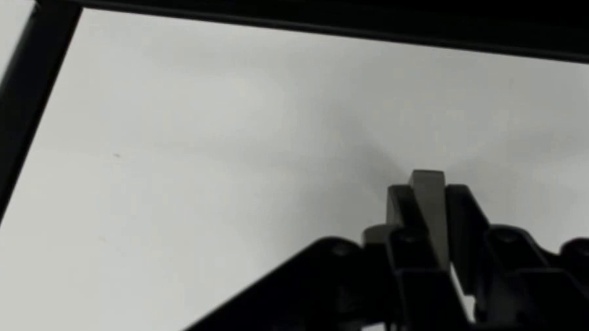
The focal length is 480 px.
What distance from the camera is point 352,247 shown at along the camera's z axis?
4.70 inches

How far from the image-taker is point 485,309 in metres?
0.126

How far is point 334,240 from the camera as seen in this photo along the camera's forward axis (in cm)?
12.1

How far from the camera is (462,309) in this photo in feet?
0.291

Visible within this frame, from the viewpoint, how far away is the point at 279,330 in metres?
0.095

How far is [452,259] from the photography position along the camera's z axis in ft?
0.507

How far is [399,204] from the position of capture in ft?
0.484

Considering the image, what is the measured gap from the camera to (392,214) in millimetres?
152

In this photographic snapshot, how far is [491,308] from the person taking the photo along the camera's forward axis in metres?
0.122
